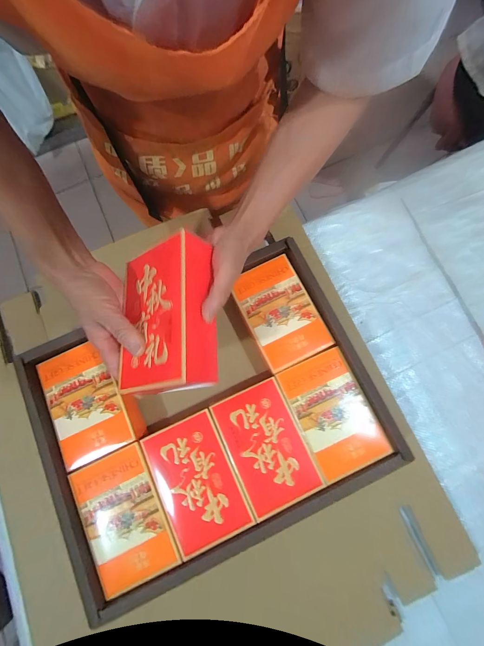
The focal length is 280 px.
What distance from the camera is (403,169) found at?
1.163 meters

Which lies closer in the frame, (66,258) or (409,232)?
(66,258)

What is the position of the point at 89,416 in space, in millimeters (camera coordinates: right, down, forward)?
(-205, 126, 374)

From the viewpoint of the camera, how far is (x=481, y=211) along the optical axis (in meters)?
0.508

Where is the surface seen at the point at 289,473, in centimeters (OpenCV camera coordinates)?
(6.1, 19.4, 35.7)

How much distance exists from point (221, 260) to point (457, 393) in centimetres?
43.3

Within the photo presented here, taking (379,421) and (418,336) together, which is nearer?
(379,421)

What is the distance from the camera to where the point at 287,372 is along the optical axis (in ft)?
1.276

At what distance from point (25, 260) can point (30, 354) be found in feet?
3.863

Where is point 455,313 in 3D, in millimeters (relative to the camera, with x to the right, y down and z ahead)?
(360, -15, 467)

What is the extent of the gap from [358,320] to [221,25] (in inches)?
16.16

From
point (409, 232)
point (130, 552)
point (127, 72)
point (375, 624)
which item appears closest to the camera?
point (127, 72)

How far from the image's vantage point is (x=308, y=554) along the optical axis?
1.462 feet

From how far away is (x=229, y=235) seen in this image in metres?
0.300

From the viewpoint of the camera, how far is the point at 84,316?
26.7 centimetres

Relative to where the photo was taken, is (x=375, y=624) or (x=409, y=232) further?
(x=409, y=232)

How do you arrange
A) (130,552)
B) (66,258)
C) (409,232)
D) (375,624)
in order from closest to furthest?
(66,258) < (130,552) < (375,624) < (409,232)

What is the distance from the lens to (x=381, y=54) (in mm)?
230

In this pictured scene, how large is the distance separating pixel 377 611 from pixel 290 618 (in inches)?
5.20

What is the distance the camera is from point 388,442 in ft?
1.186

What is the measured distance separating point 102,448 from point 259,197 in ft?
1.211

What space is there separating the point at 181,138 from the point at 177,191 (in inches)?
4.50

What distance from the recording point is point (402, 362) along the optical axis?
0.458 metres
